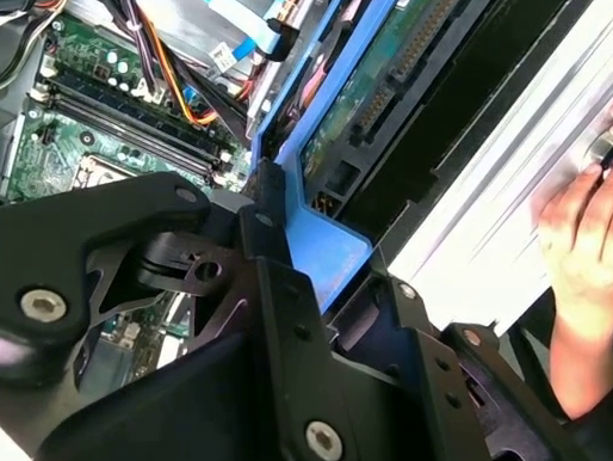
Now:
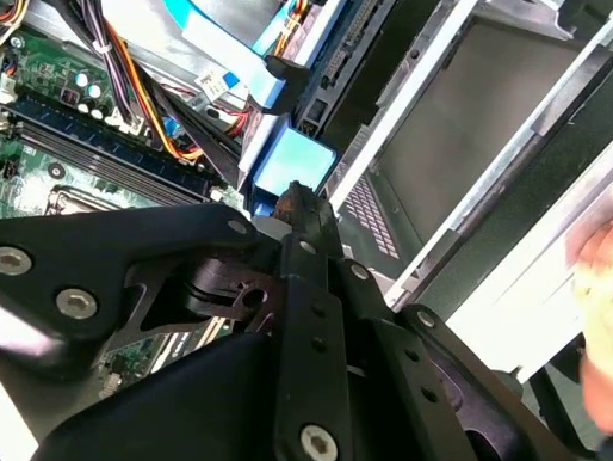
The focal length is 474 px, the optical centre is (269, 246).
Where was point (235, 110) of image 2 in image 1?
[241, 81]
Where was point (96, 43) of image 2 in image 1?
[129, 23]
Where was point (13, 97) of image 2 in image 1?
[54, 71]
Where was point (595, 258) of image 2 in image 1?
[553, 215]
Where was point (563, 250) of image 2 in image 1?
[528, 211]
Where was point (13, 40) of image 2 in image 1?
[55, 23]
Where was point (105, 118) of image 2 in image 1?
[131, 90]
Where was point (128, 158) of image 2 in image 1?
[150, 124]
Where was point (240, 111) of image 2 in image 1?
[246, 80]
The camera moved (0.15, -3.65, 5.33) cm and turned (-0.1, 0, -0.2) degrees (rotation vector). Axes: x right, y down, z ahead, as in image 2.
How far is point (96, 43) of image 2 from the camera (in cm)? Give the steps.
Match in image 1: (129, 23)
Lens distortion: small
Corrected for the turn = (129, 23) rotated by (0.1, 0, 0.2) degrees = (130, 22)
Parallax in x = 130 − 96 = 34 px
Pixels from centre = 130 − 269 = -139 px
Depth = (focal length × move right − pixels from centre × move ahead) / parallax = (474 × 0.15 − (-139) × 5.33) / 34 = (71.1 − (-740.87)) / 34 = 811.97 / 34 = 23.9 cm
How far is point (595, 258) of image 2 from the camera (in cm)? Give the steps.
Match in image 1: (553, 215)
Lens distortion: small
Corrected for the turn = (553, 215) rotated by (0.1, 0, 0.2) degrees = (553, 215)
Parallax in y = 215 − 258 = -43 px
Pixels from centre = 215 − 246 = -31 px
Depth = (focal length × move down − pixels from centre × move ahead) / parallax = (474 × (-3.65) − (-31) × 5.33) / (-43) = (-1730.1 − (-165.23)) / (-43) = -1564.87 / (-43) = 36.4 cm
